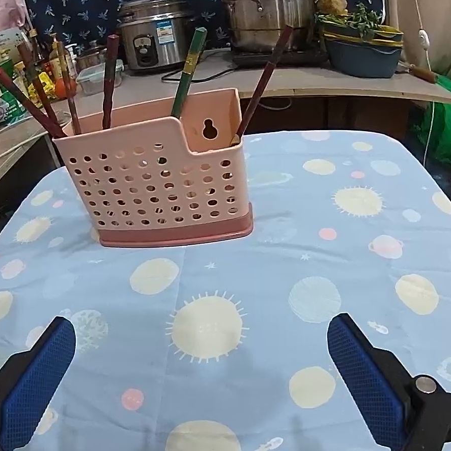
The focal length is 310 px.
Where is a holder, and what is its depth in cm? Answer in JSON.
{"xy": [156, 179], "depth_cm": 29.8}
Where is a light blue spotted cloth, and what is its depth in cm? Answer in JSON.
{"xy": [201, 420], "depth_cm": 20.2}
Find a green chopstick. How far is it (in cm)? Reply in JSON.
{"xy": [201, 34], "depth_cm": 21.3}
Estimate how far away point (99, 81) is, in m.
0.822
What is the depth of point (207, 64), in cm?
91.1
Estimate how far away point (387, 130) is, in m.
0.769
